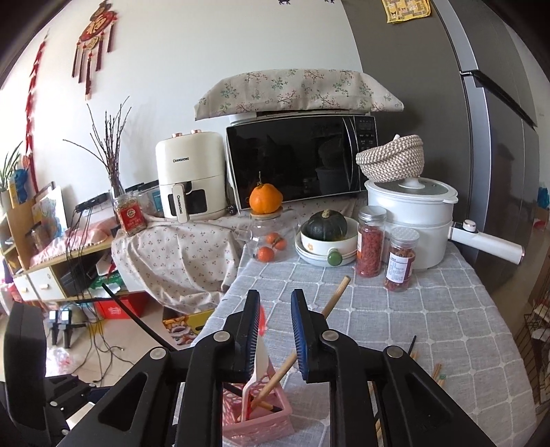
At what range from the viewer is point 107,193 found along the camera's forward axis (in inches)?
30.14

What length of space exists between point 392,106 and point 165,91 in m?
0.874

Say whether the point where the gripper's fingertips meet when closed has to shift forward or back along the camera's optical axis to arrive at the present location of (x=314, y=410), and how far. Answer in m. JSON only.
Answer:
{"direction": "forward", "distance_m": 0.071}

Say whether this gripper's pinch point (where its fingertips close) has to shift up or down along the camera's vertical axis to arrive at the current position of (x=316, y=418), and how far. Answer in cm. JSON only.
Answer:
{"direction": "down", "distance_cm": 17.9}

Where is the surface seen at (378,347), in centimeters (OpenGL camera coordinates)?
(15.5, -16.2, -26.8)

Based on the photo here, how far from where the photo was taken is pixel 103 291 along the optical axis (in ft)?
2.121

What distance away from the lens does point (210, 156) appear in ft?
1.946

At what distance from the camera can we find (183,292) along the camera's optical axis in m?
0.652

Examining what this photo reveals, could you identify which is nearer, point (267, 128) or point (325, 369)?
point (325, 369)

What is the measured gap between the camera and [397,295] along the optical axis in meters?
0.356

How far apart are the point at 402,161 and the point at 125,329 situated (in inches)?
46.74

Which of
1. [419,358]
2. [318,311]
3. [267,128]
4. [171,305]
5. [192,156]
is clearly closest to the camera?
[419,358]

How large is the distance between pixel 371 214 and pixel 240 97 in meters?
0.415

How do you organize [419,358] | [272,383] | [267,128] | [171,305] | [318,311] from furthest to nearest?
1. [171,305]
2. [267,128]
3. [318,311]
4. [419,358]
5. [272,383]

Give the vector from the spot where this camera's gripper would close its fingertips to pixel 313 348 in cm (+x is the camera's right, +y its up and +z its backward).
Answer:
(1.3, -0.3, 5.7)

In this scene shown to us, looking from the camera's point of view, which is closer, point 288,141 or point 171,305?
point 288,141

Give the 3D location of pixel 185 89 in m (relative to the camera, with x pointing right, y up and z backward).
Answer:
(-0.383, 0.644, -0.661)

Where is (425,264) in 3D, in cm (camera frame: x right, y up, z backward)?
(33.0, -5.1, -38.3)

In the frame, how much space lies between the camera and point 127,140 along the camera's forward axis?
70.3 cm

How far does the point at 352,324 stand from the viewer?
32.2 cm

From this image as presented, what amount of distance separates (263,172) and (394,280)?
0.420m

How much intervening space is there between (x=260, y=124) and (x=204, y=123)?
0.397 meters

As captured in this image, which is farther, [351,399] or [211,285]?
[211,285]

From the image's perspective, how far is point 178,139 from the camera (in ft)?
1.742

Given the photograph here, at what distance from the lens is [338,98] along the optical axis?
18.22 inches

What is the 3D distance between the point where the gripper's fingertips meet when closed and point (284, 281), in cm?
33.6

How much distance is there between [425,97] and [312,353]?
76.1 cm
